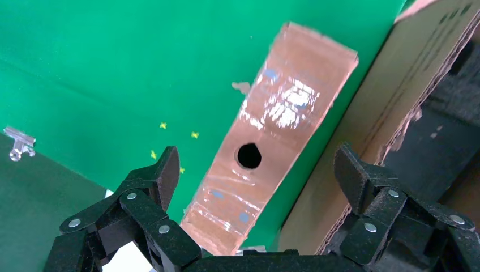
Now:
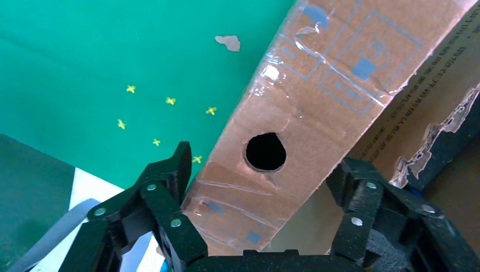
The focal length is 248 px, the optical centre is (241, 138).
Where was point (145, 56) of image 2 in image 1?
[176, 99]
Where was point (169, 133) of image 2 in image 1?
[192, 162]
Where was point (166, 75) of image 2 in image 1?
[191, 114]
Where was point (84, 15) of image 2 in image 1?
[131, 69]
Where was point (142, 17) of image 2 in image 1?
[175, 70]
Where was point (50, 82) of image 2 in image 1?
[98, 120]
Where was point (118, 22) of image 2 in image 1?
[157, 74]
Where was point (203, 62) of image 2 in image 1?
[222, 103]
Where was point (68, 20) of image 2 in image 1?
[119, 73]
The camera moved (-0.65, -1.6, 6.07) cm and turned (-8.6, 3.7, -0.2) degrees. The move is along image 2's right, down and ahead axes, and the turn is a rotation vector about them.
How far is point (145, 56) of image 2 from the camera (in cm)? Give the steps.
Match in image 1: (176, 99)
Lens distortion: small
With the camera's turn undone = (176, 99) rotated by (8.6, -3.7, 0.2) degrees = (156, 58)
Shift in x = 156 - 145 = 11 px
Pixels from centre = 156 - 241 = -85 px
Depth = (focal length * move right - pixels from centre * move ahead) / shift = (248 * (-0.65) - (-85) * 6.07) / 11 = (-161.2 - (-515.95)) / 11 = 354.75 / 11 = 32.2 cm
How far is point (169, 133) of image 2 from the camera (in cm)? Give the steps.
Match in image 1: (192, 162)
Lens distortion: small
With the camera's turn undone = (192, 162) rotated by (8.6, -3.7, 0.2) degrees = (175, 125)
Shift in y = 125 - 133 = -8 px, too small to triangulate
Depth ≈ 36.4 cm
